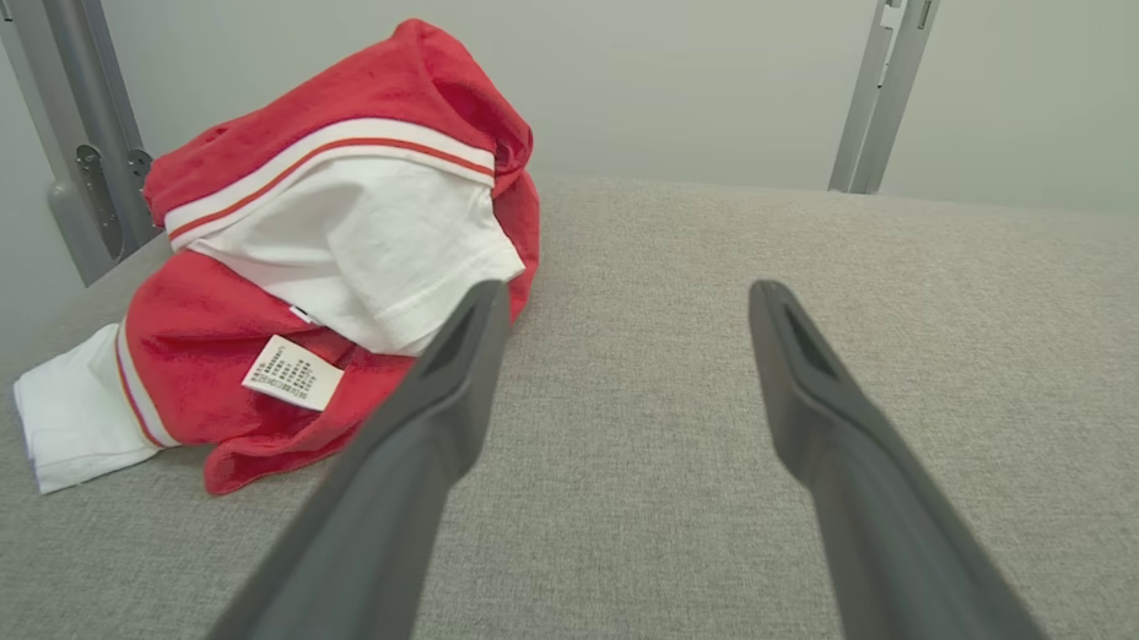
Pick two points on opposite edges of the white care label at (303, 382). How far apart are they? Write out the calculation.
Actual span ≈ 3.0 cm
Edges: (258, 359), (330, 396)
Span in the image = √((330 − 258)² + (396 − 359)²) = 81 px
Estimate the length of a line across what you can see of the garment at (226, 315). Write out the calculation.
Actual span ≈ 24.2 cm
Edges: (26, 431), (531, 141)
Span in the image = √((531 − 26)² + (431 − 141)²) = 582 px
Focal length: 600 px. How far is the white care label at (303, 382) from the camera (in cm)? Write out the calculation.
Depth = focal length × actual span / span in the image = 600 × 3.0 / 81 = 22.2 cm
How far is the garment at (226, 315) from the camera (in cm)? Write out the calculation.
Depth = focal length × actual span / span in the image = 600 × 24.2 / 582 = 24.9 cm
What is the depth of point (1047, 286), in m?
0.386
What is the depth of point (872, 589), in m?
0.063
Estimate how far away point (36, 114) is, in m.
0.648
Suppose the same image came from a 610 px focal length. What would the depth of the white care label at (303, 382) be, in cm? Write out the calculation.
Depth = focal length × actual span / span in the image = 610 × 3.0 / 81 = 22.6 cm
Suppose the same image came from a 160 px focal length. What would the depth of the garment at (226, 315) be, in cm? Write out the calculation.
Depth = focal length × actual span / span in the image = 160 × 24.2 / 582 = 6.7 cm
